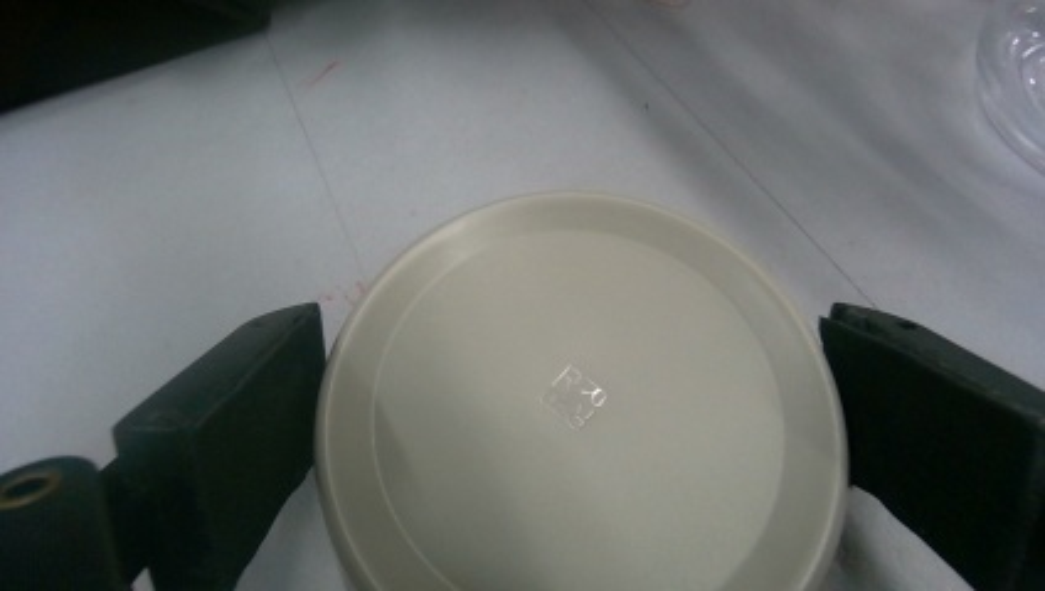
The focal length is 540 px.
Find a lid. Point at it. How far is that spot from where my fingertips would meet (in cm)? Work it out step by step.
Where the fingertips would meet: at (564, 326), depth ≈ 11.2 cm
Lid: at (580, 407), depth ≈ 8.2 cm
Ahead = object depth - fingertip depth = 8.2 - 11.2 = -3.0 cm
Right of the fingertips ≈ 0.0 cm
Down from the fingertips ≈ 1.1 cm
Straight-line distance = √(ahead² + right² + down²) = √((-3.0)² + 0.0² + 1.1²) = 3.2 cm
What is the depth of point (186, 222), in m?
0.12
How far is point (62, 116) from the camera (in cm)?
14.4
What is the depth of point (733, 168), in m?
0.13
